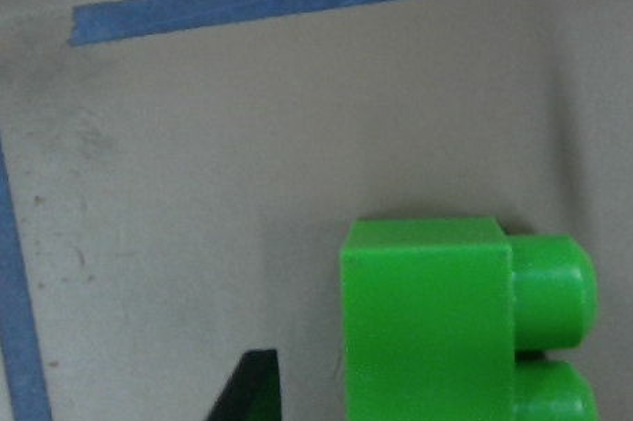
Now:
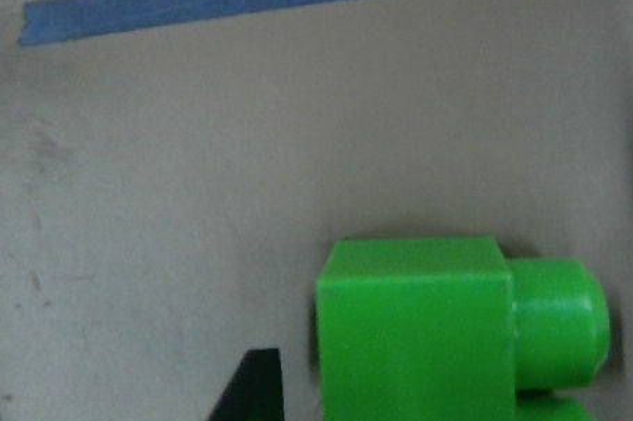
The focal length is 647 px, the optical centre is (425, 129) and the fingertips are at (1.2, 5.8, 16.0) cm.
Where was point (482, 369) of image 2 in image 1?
[485, 330]
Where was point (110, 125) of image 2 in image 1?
[150, 117]
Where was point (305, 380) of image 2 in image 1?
[326, 345]
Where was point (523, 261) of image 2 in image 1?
[520, 237]
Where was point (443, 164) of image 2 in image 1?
[448, 151]
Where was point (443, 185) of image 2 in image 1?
[448, 170]
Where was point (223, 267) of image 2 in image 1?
[250, 244]
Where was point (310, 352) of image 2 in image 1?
[329, 321]
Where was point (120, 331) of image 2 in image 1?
[157, 302]
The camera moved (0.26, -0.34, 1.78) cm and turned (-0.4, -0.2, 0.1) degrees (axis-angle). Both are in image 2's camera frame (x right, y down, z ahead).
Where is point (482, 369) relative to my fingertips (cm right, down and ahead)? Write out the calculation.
Match in image 1: (485, 330)
Lens distortion: small
Corrected for the turn = (485, 330) rotated by (0.4, 0.2, -0.1) degrees = (487, 325)
Parallax in y = 325 − 369 = -44 px
Pixels from centre = 325 − 129 = 196 px
Depth = (focal length × move down − pixels from centre × move ahead) / parallax = (647 × (-0.34) − 196 × 1.78) / (-44) = (-219.98 − 348.88) / (-44) = -568.86 / (-44) = 12.9 cm
Right of the camera = (x − centre x) × depth / focal length = (482 − 425) × 12.9 / 647 = 1.1 cm
Down from the camera = (y − centre y) × depth / focal length = (369 − 129) × 12.9 / 647 = 4.8 cm
From the fingertips = (right, down, depth) − fingertips = (1.1, 4.8, 12.9) − (1.2, 5.8, 16.0) = (-0.1, -1.0, -3.1) cm
Would closing now pinch that exact spot? maybe
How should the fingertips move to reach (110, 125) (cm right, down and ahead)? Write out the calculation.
Match in image 1: (150, 117)
Lens distortion: small
Corrected for the turn = (150, 117) rotated by (0.4, 0.2, -0.1) degrees = (153, 113)
Parallax in x = 153 − 110 = 43 px
Pixels from centre = 153 − 425 = -272 px
Depth = (focal length × move right − pixels from centre × move ahead) / parallax = (647 × 0.26 − (-272) × 1.78) / 43 = (168.22 − (-484.16)) / 43 = 652.38 / 43 = 15.2 cm
Right of the camera = (x − centre x) × depth / focal length = (110 − 425) × 15.2 / 647 = -7.4 cm
Down from the camera = (y − centre y) × depth / focal length = (125 − 129) × 15.2 / 647 = -0.1 cm
From the fingertips = (right, down, depth) − fingertips = (-7.4, -0.1, 15.2) − (1.2, 5.8, 16.0) = (-8.6, -5.9, -0.8) cm
Would closing now pinch that exact spot? no
